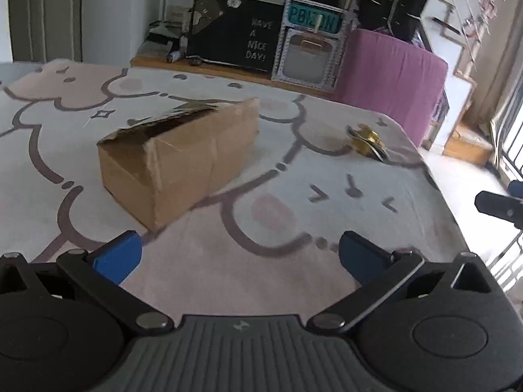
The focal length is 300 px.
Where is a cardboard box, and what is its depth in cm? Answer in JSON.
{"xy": [161, 165], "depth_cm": 21.3}
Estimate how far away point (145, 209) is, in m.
0.237
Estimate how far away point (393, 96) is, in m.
1.731
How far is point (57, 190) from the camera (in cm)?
26.4
